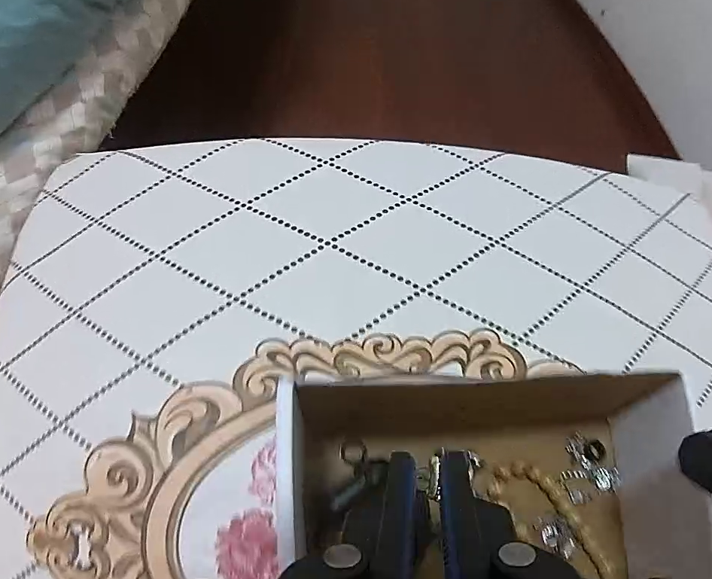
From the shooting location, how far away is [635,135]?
109.0 centimetres

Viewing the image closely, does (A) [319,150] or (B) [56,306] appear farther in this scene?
(A) [319,150]

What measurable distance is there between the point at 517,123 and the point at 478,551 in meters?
1.13

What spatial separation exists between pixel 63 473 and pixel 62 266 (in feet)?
0.43

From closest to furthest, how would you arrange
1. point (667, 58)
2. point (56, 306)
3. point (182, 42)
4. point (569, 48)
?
point (56, 306), point (667, 58), point (182, 42), point (569, 48)

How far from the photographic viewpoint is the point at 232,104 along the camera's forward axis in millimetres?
999

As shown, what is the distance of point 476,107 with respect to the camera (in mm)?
1049

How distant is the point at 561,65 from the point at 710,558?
4.749 ft

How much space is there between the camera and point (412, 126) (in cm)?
99.0

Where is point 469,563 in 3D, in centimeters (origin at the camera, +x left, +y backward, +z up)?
(-2.0, -7.4, -5.2)

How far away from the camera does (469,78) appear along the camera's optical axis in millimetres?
1110

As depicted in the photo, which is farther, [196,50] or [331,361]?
[196,50]

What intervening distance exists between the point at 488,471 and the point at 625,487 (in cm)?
8.0

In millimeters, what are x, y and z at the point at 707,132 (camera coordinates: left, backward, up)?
(-800, -813, 405)

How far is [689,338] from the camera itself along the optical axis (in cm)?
26.0

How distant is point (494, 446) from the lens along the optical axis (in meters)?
0.22

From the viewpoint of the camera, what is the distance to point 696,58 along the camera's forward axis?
80.9 cm

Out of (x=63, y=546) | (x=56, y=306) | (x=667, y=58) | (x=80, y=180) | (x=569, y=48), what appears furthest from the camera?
(x=569, y=48)

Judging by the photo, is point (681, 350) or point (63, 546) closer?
point (63, 546)

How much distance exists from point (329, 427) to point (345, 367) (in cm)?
4.2

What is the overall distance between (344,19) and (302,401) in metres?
1.36

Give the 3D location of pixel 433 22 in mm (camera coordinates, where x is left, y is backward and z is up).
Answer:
(-209, -1259, 840)

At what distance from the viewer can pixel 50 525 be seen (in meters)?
0.18
